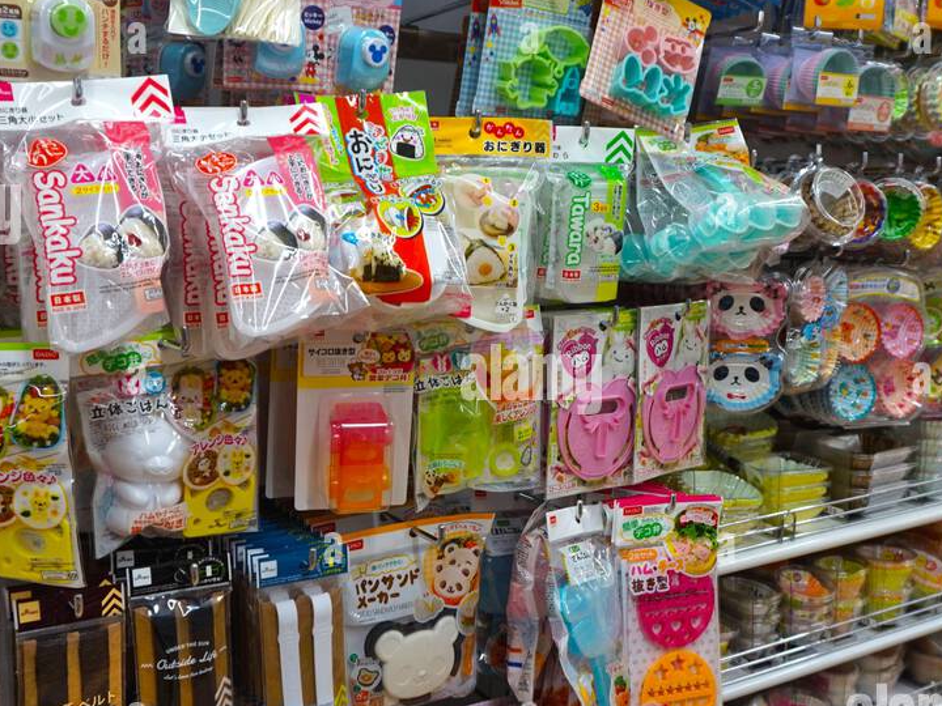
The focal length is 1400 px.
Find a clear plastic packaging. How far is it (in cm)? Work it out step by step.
Position in the image: (259, 232)
Edges: (202, 113), (304, 334)
Apparent span = sqrt((304 - 202)^2 + (334 - 113)^2) = 243 px
True span: about 19.4 cm
Distance from the camera = focal length * true span / apparent span = 1400 * 19.4 / 243 = 111.8 cm
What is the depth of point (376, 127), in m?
1.207
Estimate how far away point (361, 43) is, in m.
1.228
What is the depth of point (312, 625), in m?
1.258
